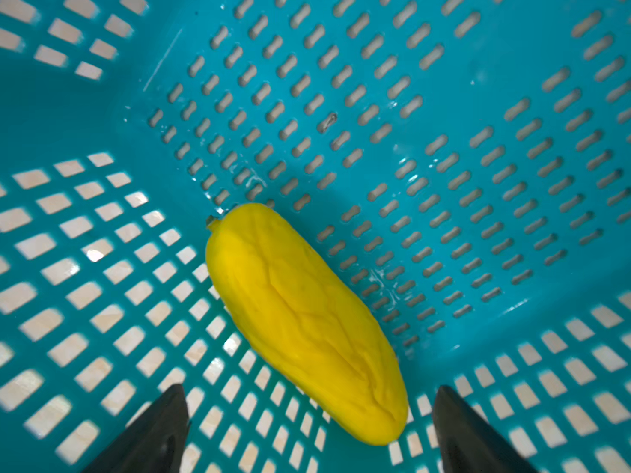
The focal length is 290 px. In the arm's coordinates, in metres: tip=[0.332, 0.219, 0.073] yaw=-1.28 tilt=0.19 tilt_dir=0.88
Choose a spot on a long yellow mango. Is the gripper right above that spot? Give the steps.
Long yellow mango: pixel (303, 325)
Spot straight below the gripper: (318, 382)
Gap right in the picture ≈ -0.007 m
Gap up in the picture ≈ 0.019 m
Picture right, in the arm's axes = (cos(yaw), sin(yaw)) = (cos(-1.28), sin(-1.28)) = (0.287, -0.958)
Picture up, in the arm's axes = (-sin(yaw), cos(yaw)) = (0.958, 0.287)
Move = gap right * picture right + gap up * picture up = -0.007 * (0.287, -0.958) + 0.019 * (0.958, 0.287) = (0.016, 0.012) m
Target = tip + move = (0.332, 0.219) + (0.016, 0.012) = (0.348, 0.231) m
Length of the move = sqrt(0.016^2 + 0.012^2) = 0.02000 m
Lined up (within 0.02 m)? 0.02000 >= 0.02, so no
